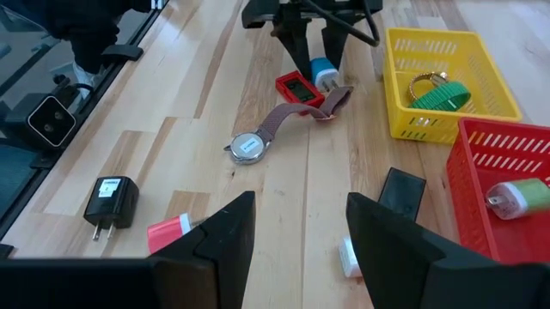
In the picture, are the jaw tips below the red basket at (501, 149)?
Yes
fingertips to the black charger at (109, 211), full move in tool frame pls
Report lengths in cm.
left 15.2; down 7.1; forward 10.7
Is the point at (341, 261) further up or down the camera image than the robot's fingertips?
Down
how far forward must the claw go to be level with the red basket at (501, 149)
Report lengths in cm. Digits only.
15.7
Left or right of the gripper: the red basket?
right
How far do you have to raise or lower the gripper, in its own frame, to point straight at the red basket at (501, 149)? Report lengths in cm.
down 3.3
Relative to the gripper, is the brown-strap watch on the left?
Yes
